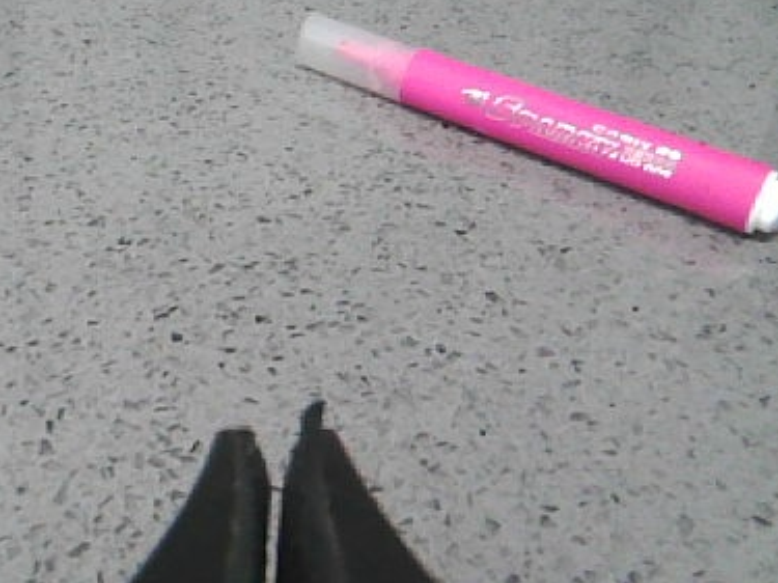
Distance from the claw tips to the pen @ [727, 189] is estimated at 6.3 in.
